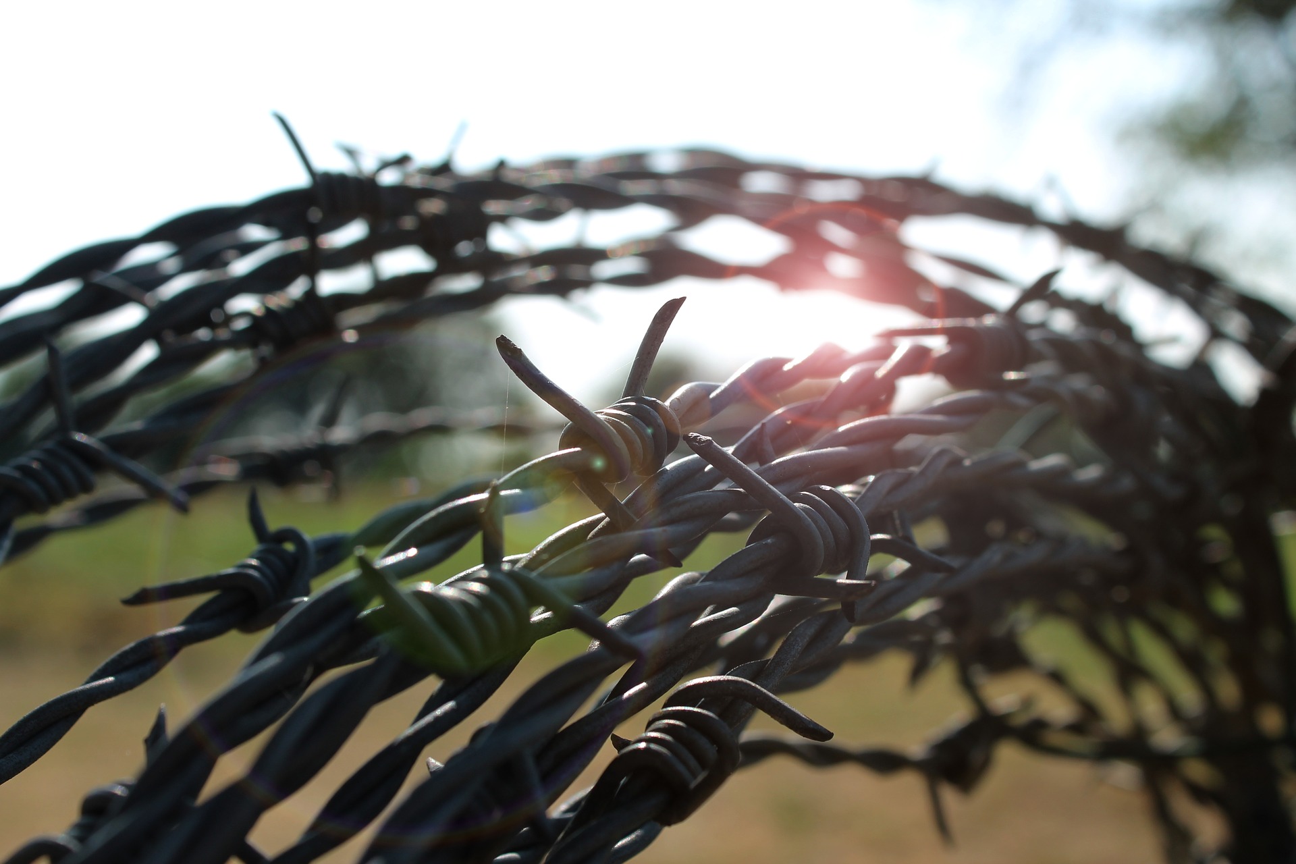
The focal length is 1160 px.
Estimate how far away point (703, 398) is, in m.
0.146
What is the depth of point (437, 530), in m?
0.122
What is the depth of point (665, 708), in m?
0.134
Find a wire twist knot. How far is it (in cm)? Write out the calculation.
Location: (254, 576)
Edges: (122, 601), (314, 557)
Span in the image = √((314 − 122)² + (601 − 557)²) = 197 px
True span ≈ 2.8 cm
Distance from the camera = focal length × true span ÷ span in the image = 1160 × 2.8 ÷ 197 = 16.5 cm
